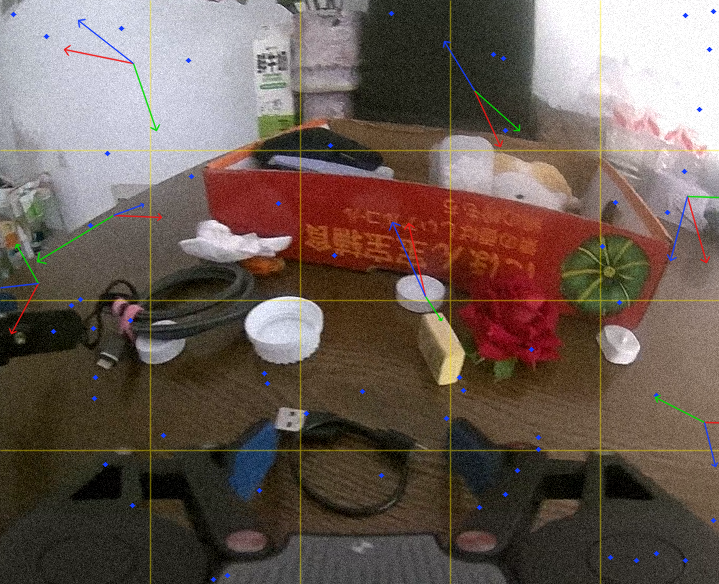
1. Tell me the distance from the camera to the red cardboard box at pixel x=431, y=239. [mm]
240 mm.
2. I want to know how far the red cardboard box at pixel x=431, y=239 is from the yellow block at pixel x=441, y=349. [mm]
85 mm.
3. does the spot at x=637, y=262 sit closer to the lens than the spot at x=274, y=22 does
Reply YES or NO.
YES.
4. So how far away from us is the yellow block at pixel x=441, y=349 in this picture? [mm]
181 mm.
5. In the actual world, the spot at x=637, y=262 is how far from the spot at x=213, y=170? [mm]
294 mm.
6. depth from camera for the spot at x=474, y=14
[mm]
435 mm.
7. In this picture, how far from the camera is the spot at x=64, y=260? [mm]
331 mm.
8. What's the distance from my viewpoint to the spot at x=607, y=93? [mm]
469 mm.
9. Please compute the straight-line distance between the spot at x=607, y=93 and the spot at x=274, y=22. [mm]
637 mm.
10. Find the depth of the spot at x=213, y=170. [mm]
269 mm.
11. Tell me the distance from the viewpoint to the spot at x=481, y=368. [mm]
198 mm.
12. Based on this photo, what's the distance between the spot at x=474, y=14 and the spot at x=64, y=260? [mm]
601 mm.
